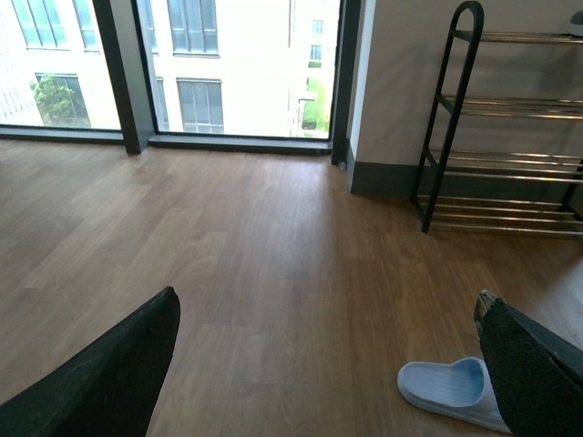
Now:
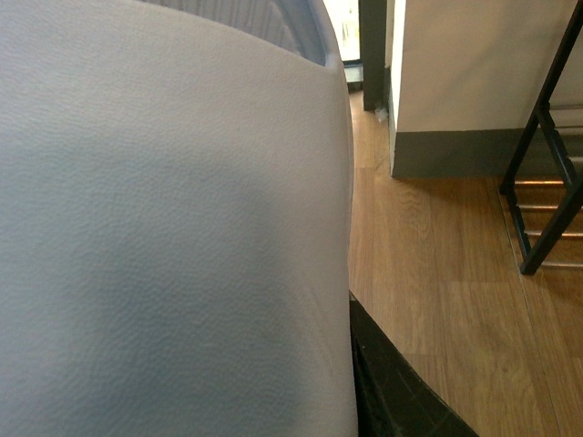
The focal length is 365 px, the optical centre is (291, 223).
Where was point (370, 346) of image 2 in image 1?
on the gripper
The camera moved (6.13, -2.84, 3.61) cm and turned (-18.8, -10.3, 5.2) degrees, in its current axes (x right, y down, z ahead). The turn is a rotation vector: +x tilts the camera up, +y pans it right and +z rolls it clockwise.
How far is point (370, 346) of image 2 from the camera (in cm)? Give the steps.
In image 1: it moves with the camera, so can't triangulate
Estimated depth: about 7.2 cm
